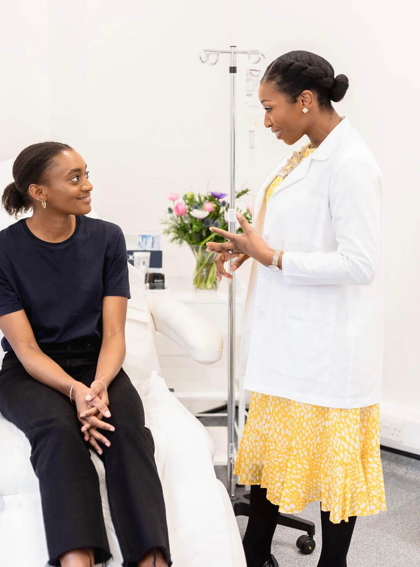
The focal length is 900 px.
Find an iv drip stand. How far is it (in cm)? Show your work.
Pixel: (230, 385)
Opposite edges: (233, 45), (233, 497)
Apparent span = 497 - 45 = 452 px
True span ≈ 145.2 cm
Distance = focal length × true span / apparent span = 900 × 145.2 / 452 = 289.1 cm
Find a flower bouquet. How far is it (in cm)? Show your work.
Pixel: (197, 229)
Opposite edges: (200, 195), (202, 289)
Apparent span = √((202 - 200)² + (289 - 195)²) = 94 px
True span ≈ 35.3 cm
Distance = focal length × true span / apparent span = 900 × 35.3 / 94 = 338.0 cm
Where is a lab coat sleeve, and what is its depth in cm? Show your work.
Pixel: (346, 229)
Opposite edges: (321, 284), (374, 166)
Apparent span = √((374 - 321)² + (284 - 166)²) = 129 px
True span ≈ 31.9 cm
Distance = focal length × true span / apparent span = 900 × 31.9 / 129 = 222.6 cm
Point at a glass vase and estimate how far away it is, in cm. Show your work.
Pixel: (204, 269)
Opposite edges: (198, 244), (207, 290)
Apparent span = √((207 - 198)² + (290 - 244)²) = 47 px
True span ≈ 17.6 cm
Distance = focal length × true span / apparent span = 900 × 17.6 / 47 = 337.0 cm
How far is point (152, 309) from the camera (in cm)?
303.1
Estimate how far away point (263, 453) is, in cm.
245.7
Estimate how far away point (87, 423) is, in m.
2.314
